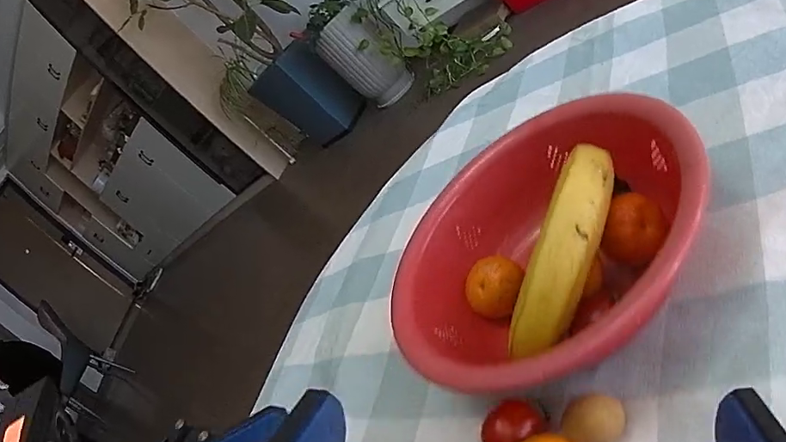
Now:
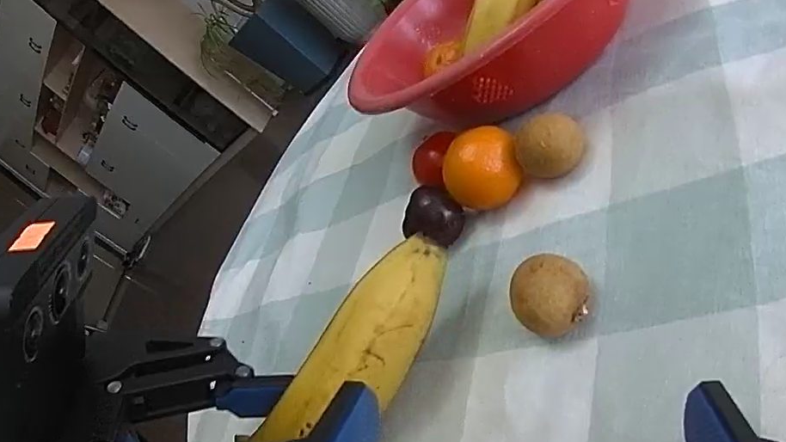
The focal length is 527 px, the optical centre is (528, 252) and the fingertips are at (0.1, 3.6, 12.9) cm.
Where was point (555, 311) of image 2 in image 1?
out of view
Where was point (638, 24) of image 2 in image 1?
[689, 286]
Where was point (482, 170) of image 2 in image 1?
out of view
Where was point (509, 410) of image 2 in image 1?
out of view
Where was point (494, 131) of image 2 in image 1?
[556, 441]
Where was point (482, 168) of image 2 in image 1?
out of view
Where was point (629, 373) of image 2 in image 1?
out of view
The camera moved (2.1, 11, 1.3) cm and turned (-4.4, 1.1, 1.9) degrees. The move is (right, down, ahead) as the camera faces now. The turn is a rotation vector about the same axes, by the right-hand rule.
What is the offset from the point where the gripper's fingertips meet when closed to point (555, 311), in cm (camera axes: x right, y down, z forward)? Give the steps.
In image 1: out of view, so can't triangulate
Depth by eye ≈ 16.3 cm
Right of the camera = (x - centre x) × depth / focal length = (555 - 528) × 16.3 / 527 = 0.8 cm
Down from the camera = (y - centre y) × depth / focal length = (311 - 252) × 16.3 / 527 = 1.8 cm
From the fingertips = (right, down, depth) - fingertips = (0.8, 1.8, 16.3) - (0.1, 3.6, 12.9) = (0.7, -1.8, 3.4) cm
Between the fingers? no
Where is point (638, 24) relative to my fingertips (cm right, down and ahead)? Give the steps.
In image 1: (689, 286)
Lens distortion: too large to triangulate
Depth by eye ≈ 24.6 cm
Right of the camera ≈ 5.6 cm
Down from the camera ≈ -11.6 cm
From the fingertips = (right, down, depth) - fingertips = (5.6, -11.6, 24.6) - (0.1, 3.6, 12.9) = (5.5, -15.2, 11.7) cm
Between the fingers? no
